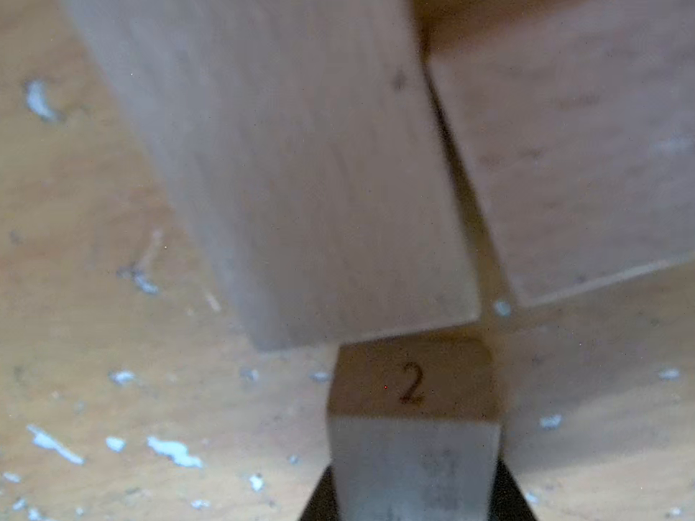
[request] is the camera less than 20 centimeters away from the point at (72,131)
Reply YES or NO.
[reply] YES
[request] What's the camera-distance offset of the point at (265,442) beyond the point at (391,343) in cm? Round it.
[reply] 2 centimeters
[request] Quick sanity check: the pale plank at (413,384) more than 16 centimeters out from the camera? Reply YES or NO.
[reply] NO
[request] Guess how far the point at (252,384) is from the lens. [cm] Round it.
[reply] 9 centimeters
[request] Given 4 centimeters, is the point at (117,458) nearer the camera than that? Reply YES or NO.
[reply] NO
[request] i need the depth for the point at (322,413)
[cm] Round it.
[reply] 9 centimeters
